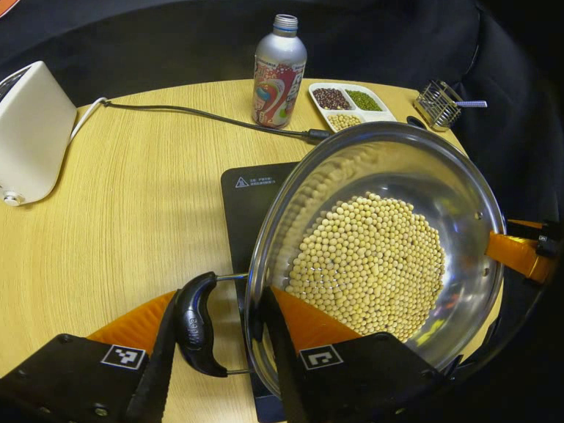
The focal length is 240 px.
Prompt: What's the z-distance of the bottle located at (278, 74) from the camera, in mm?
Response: I'd say 221 mm.

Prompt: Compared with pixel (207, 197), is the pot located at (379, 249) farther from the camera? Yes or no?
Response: No

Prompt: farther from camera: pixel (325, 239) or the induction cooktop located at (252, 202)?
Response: The farther one is the induction cooktop located at (252, 202).

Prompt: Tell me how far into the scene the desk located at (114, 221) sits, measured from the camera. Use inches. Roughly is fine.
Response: Around 9 in.

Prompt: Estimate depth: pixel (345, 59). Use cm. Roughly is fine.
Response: 43 cm or so.

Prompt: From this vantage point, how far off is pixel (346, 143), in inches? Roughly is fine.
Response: 7 in or so.

